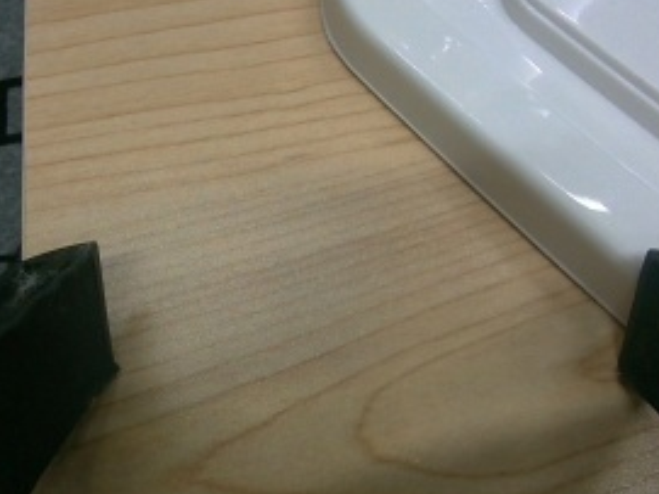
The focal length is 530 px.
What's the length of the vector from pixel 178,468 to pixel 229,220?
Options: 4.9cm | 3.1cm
4.9cm
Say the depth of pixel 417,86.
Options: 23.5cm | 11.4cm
11.4cm
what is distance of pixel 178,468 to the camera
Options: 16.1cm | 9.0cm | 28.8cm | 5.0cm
9.0cm
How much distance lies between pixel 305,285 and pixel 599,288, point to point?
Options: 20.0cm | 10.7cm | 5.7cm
5.7cm
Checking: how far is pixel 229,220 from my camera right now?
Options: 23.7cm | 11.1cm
11.1cm
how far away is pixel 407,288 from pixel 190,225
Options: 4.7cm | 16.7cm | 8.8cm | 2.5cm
4.7cm
